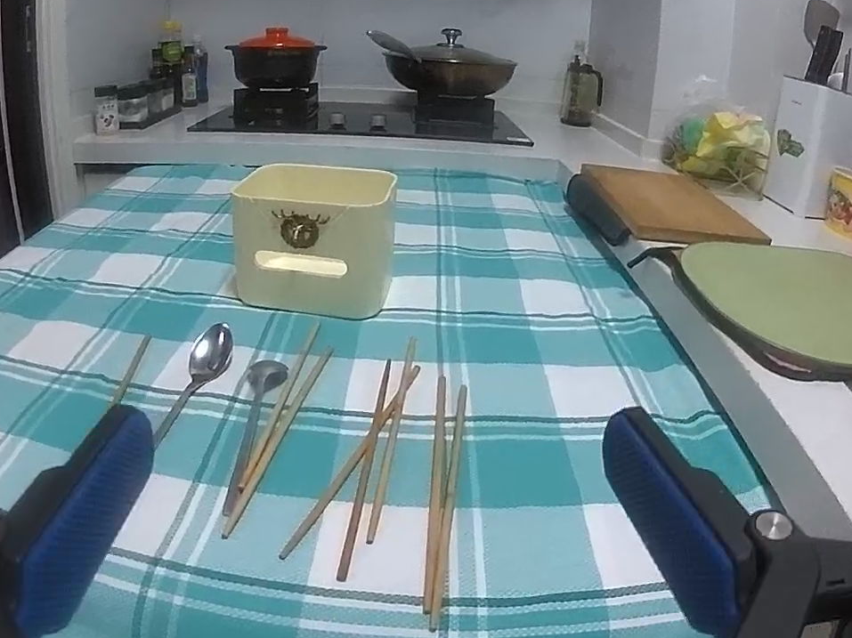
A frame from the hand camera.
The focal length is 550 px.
**Question:** Which vertical direction in the frame gets the red-lidded pot at (278, 58) over to the wooden board at (659, 206)? Answer in JSON.
**Answer:** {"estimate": "down"}

**Question:** Which direction in the image, down or up, should the cream utensil holder at (312, 230) be moved toward the red-lidded pot at (278, 58)? Answer in JSON.
**Answer:** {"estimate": "up"}

**Question:** The red-lidded pot at (278, 58): which way does the wooden board at (659, 206) have to move to get there, right or left? Answer in JSON.
**Answer:** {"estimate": "left"}

**Question:** With the camera as the reference point, is the red-lidded pot at (278, 58) farther or closer than the cream utensil holder at (312, 230)? Answer in JSON.
**Answer:** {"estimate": "farther"}

**Question:** To reach the cream utensil holder at (312, 230), which way would the wooden board at (659, 206) need to slide across the image, right or left? Answer in JSON.
**Answer:** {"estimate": "left"}

**Question:** Is a finger opening of 3 inches too small for the cream utensil holder at (312, 230)? Answer in JSON.
**Answer:** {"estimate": true}

**Question:** To be at the wooden board at (659, 206), must the red-lidded pot at (278, 58) go farther from the camera or closer to it? Answer in JSON.
**Answer:** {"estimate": "closer"}

